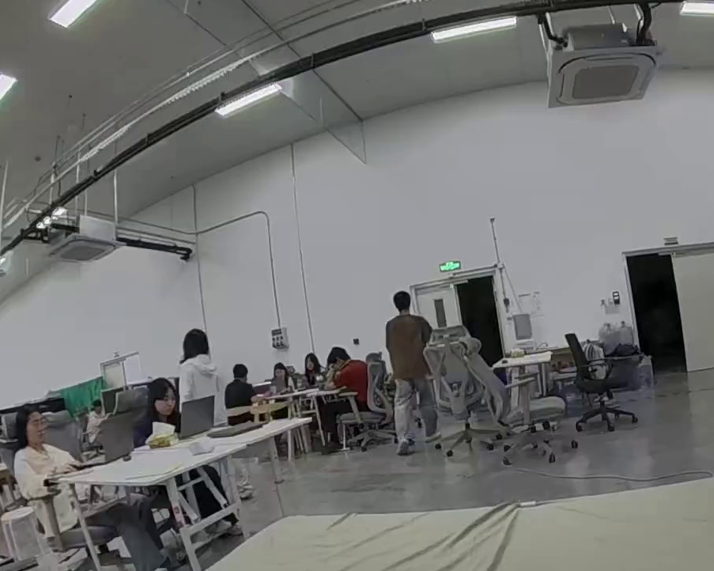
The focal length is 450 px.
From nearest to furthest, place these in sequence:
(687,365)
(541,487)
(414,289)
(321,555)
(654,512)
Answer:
(654,512) → (321,555) → (541,487) → (687,365) → (414,289)

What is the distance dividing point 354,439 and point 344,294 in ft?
11.650

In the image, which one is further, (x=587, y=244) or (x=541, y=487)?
(x=587, y=244)

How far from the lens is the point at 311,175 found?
9.304 m

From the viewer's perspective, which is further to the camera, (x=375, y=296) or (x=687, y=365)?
(x=375, y=296)

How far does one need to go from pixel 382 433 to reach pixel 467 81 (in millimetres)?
5800

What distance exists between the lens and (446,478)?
325.4 centimetres

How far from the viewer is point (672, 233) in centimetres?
565.6

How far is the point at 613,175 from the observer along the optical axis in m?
6.204

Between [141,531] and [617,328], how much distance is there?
649.5cm

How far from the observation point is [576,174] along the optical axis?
21.413 ft

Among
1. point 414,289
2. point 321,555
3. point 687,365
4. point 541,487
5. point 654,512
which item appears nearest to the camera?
point 654,512

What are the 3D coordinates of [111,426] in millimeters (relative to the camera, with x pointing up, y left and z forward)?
(-771, 1580, 2508)

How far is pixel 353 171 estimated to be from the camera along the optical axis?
28.829 ft

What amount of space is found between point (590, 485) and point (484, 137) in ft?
20.958

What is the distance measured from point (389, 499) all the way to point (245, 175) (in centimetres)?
795.1

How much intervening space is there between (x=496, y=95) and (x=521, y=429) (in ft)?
19.222

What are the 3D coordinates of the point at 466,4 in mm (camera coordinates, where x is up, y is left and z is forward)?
(3655, -1128, 5028)

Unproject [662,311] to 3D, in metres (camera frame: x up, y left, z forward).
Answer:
(-0.250, -4.574, 5.716)

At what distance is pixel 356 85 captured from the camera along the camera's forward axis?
707.8cm

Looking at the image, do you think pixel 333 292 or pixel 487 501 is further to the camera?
pixel 333 292

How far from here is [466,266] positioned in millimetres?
7439

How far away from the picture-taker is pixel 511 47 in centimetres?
609.7
